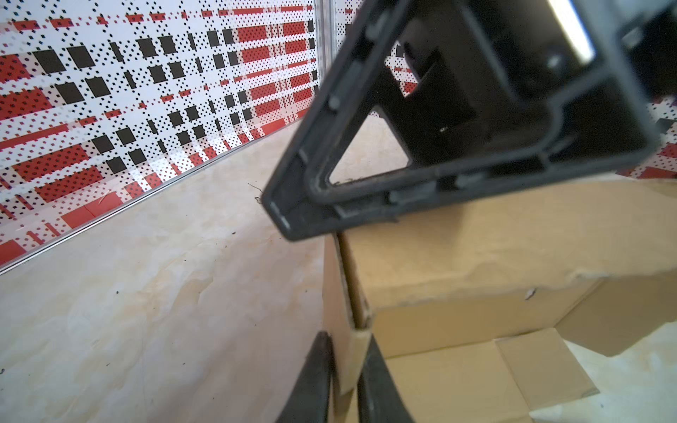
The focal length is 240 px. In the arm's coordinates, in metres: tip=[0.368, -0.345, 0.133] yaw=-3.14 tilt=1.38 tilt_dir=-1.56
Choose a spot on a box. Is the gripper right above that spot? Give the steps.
Box: at (558, 256)
Spot straight below the gripper: (341, 346)
Offset right in the picture: about 0.067 m
Offset up in the picture: about 0.005 m
Picture right, in the arm's axes = (cos(yaw), sin(yaw)) = (cos(-3.14), sin(-3.14)) = (-1.000, -0.002)
Picture up, in the arm's axes = (-sin(yaw), cos(yaw)) = (0.002, -1.000)
Move = offset right * picture right + offset up * picture up = 0.067 * (-1.000, -0.002) + 0.005 * (0.002, -1.000) = (-0.067, -0.005) m
Target = tip + move = (0.368, -0.345) + (-0.067, -0.005) = (0.301, -0.350) m
Length of the move = sqrt((-0.067)^2 + (-0.005)^2) = 0.067 m
Lined up (within 0.02 m)? 0.067 >= 0.02, so no
